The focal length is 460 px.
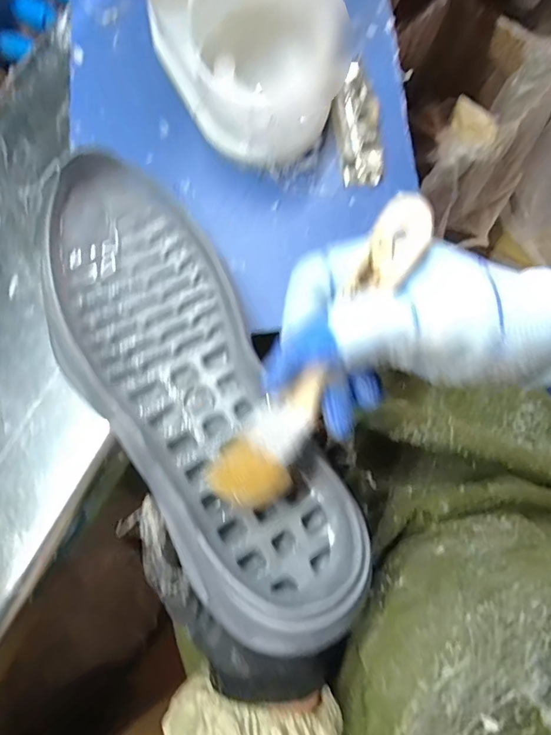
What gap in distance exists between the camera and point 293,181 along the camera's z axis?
1.122 feet

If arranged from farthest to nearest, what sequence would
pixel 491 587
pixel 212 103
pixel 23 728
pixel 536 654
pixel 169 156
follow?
pixel 23 728, pixel 169 156, pixel 212 103, pixel 491 587, pixel 536 654

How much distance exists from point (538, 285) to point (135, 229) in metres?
0.24

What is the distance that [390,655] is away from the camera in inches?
11.08

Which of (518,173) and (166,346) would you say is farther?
(518,173)

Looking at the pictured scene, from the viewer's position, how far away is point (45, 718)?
27.45 inches

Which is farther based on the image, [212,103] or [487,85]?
[487,85]

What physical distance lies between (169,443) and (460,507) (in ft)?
0.73

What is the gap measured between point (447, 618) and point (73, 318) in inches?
11.52

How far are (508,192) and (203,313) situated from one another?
0.85 meters

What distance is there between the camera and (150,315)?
0.990 ft

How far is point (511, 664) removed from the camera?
191 millimetres

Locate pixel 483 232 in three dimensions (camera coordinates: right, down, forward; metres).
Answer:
(0.416, -0.270, 0.919)

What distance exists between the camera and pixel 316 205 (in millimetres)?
341

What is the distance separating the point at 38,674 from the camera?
0.72 meters

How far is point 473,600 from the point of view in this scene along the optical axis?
0.28 metres

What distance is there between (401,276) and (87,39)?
36.0 centimetres

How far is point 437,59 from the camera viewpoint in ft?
2.85

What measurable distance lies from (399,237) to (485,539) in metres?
0.23

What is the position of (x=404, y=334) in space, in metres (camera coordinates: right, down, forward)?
(0.050, -0.013, 0.179)

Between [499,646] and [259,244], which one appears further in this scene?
[259,244]

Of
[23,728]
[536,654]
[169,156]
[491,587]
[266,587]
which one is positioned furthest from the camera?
[23,728]

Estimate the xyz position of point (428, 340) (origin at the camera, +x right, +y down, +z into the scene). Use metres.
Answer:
(0.060, -0.010, 0.179)
